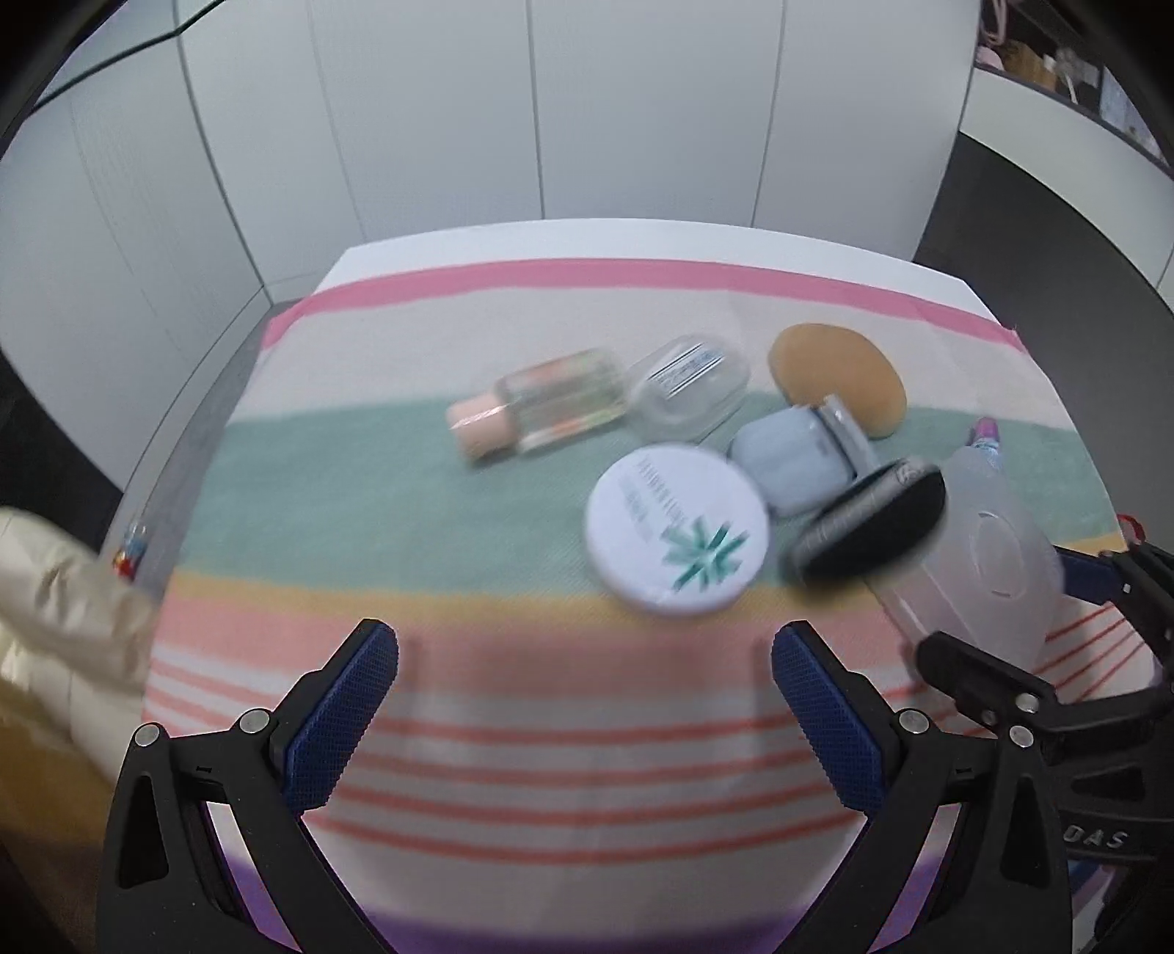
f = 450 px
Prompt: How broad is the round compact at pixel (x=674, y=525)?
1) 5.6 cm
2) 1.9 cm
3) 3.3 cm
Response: 1

